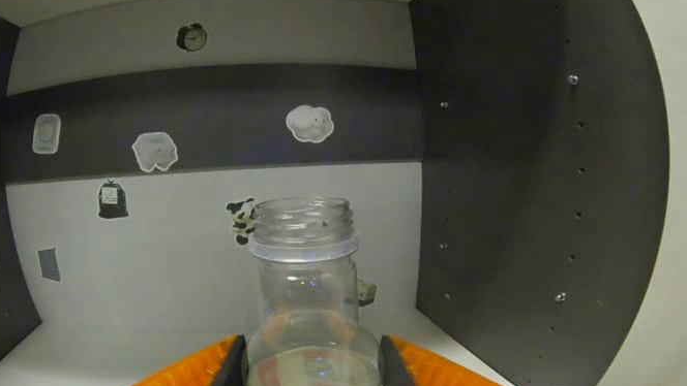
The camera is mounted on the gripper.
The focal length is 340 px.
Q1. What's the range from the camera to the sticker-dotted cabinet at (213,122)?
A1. 294 millimetres.

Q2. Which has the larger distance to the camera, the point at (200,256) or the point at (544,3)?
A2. The point at (200,256).

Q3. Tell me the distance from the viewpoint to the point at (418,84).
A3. 345 millimetres.

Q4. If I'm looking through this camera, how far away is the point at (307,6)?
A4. 304 millimetres.

